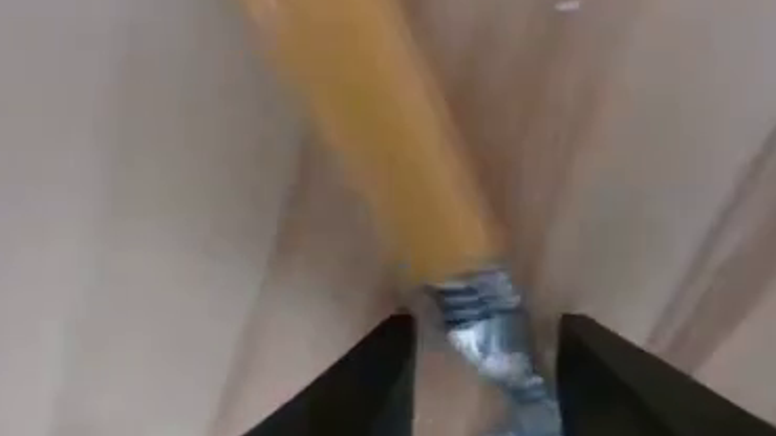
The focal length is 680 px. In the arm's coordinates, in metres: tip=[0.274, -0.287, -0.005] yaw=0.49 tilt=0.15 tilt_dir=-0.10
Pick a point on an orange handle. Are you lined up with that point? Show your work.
Orange handle: pixel (338, 59)
Spot straight below the gripper: (481, 345)
Offset right in the image: about -0.022 m
Offset up in the image: about 0.047 m
Image right, in the arm's axes = (cos(yaw), sin(yaw)) = (cos(0.49), sin(0.49)) = (0.882, 0.471)
Image up, in the arm's axes = (-sin(yaw), cos(yaw)) = (-0.471, 0.882)
Move = offset right * image right + offset up * image up = -0.022 * (0.882, 0.471) + 0.047 * (-0.471, 0.882) = (-0.042, 0.031) m
Target = tip + move = (0.274, -0.287) + (-0.042, 0.031) = (0.232, -0.256) m
Distance to move = sqrt((-0.042)^2 + 0.031^2) = 0.052 m
Lined up (within 0.02 m)? 0.052 >= 0.02, so no
